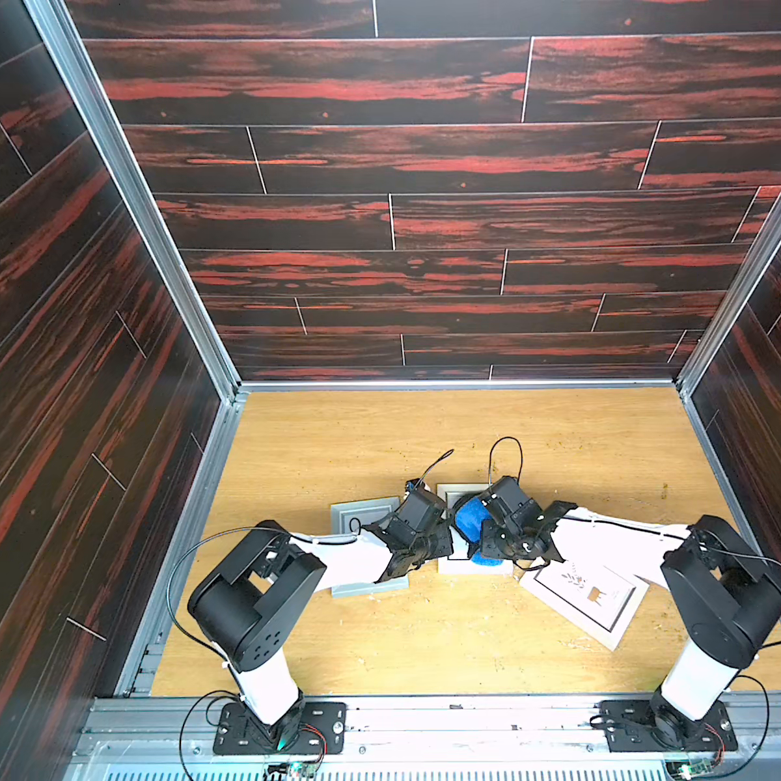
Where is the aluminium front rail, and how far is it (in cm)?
(381, 736), 74.8 cm
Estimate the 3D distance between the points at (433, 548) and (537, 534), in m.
0.24
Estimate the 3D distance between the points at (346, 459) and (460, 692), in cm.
53.2
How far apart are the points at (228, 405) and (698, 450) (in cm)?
117.4
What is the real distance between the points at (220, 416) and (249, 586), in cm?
83.9
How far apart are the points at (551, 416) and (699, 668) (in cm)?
69.1
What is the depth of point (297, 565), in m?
0.49
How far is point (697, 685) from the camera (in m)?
0.58
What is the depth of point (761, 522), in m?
0.99
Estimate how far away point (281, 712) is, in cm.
63.2
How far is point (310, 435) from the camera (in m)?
1.13
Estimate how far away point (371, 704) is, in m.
0.79
